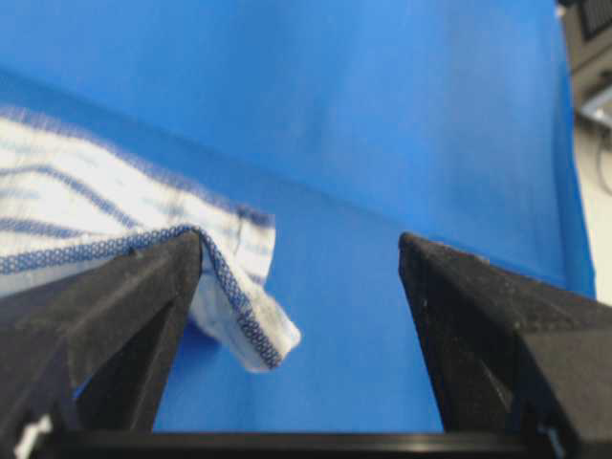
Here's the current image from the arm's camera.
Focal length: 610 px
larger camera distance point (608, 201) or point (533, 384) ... point (608, 201)
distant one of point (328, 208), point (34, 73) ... point (328, 208)
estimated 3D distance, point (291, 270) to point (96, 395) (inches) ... 6.3
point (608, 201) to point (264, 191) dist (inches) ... 44.8
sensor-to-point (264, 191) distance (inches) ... 11.5
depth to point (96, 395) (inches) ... 5.0
